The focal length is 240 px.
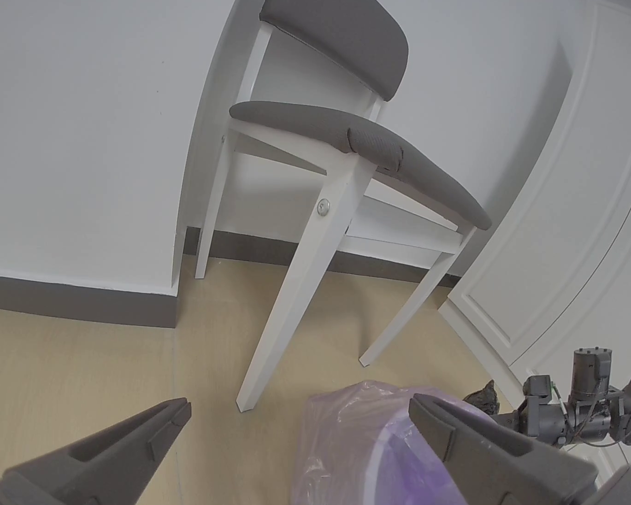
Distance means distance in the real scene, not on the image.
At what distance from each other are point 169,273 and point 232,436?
30.2cm

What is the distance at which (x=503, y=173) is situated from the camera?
0.981 meters

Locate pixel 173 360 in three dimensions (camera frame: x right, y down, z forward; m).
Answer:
(-0.264, 0.197, 0.369)

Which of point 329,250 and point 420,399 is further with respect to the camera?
point 329,250

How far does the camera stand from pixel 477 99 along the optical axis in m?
0.726

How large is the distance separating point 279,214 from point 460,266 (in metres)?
1.088

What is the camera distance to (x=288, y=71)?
19.77 inches

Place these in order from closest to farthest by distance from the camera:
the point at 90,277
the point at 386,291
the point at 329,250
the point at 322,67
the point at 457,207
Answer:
the point at 329,250 < the point at 457,207 < the point at 90,277 < the point at 322,67 < the point at 386,291

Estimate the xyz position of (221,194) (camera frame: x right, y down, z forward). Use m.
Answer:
(-0.203, -0.130, 0.495)

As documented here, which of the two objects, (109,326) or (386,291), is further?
(386,291)

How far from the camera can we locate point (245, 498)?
0.223m

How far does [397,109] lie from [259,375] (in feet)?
2.572

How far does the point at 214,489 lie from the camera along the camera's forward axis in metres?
0.218

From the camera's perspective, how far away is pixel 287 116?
22.8cm

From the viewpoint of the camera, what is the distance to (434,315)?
97.9 cm

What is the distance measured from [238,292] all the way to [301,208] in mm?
314

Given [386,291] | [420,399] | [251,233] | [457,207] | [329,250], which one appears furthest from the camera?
[386,291]

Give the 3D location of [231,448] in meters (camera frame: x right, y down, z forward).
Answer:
(-0.129, 0.306, 0.284)

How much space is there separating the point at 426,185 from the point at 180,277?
590 millimetres

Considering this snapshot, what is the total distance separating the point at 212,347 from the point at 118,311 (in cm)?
20.4

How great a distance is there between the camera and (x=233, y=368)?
415 millimetres

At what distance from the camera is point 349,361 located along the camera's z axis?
0.561m

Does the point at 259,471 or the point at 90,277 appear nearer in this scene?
the point at 259,471
